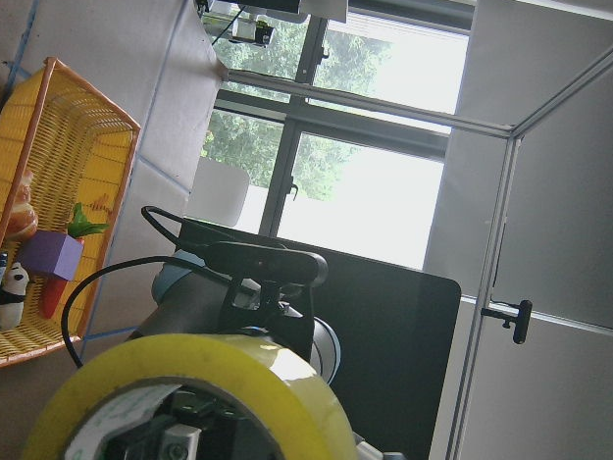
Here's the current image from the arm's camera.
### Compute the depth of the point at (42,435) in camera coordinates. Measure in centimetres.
Close to 21.5 centimetres.

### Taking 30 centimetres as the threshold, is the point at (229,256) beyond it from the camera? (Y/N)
Y.

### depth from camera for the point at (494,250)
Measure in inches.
About 51.1 inches from the camera.

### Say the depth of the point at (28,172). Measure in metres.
It's roughly 0.609 metres from the lens.

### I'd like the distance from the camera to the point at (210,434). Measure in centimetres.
Close to 22.0 centimetres.

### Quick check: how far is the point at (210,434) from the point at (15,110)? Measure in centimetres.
Close to 52.7 centimetres.

